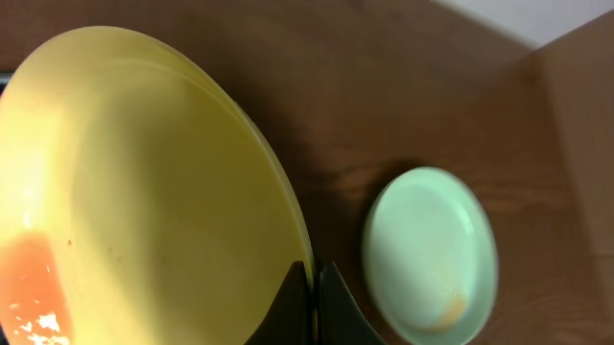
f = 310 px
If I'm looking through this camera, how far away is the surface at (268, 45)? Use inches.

about 13.5 inches

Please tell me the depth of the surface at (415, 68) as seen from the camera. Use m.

about 0.449 metres

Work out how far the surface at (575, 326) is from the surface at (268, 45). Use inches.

about 22.8 inches

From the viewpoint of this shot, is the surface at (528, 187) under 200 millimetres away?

no

